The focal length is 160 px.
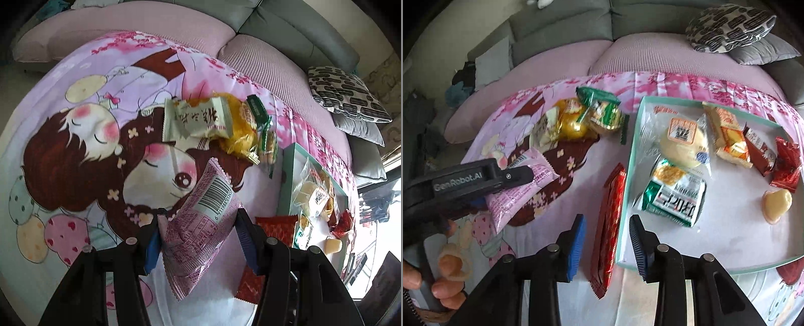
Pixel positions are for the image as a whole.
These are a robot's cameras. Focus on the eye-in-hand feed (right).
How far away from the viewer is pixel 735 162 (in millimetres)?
148

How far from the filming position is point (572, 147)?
243 millimetres

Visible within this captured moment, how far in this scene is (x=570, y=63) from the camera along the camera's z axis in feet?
1.694

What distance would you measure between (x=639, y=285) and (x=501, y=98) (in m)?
0.788

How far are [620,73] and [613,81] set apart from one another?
0.055m

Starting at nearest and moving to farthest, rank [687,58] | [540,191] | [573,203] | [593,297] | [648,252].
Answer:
1. [648,252]
2. [593,297]
3. [573,203]
4. [540,191]
5. [687,58]

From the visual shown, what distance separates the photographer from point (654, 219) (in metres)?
0.155

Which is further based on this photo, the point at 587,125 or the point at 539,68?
the point at 539,68

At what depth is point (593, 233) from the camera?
0.165 meters

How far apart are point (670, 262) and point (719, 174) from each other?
15.9cm

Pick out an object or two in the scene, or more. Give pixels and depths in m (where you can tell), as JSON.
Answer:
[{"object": "green-and-white packet", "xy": [674, 199], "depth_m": 0.136}, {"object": "green biscuit pack", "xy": [603, 110], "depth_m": 0.216}, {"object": "teal-rimmed white tray", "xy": [629, 176]}, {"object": "round pastry", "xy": [682, 148], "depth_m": 0.153}, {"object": "patterned pillow", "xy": [730, 26]}, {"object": "heart-shaped jelly", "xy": [777, 204]}]

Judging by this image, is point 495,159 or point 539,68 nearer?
point 495,159

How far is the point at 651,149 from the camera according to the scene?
173mm

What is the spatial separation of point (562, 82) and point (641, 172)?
0.361 m

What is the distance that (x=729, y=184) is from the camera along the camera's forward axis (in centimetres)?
14.9

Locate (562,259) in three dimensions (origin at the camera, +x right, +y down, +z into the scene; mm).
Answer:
(-22, 50, 68)

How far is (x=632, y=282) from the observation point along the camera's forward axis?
124 millimetres

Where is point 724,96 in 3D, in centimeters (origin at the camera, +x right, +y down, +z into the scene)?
(25.6, -15.1, 23.6)
